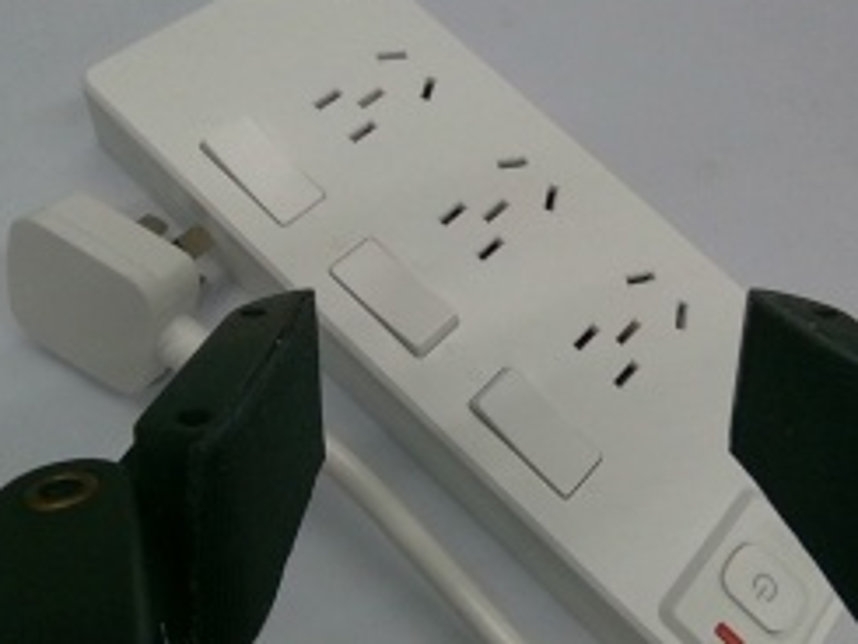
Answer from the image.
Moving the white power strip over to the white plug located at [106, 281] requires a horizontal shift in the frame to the left.
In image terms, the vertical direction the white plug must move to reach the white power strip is up.
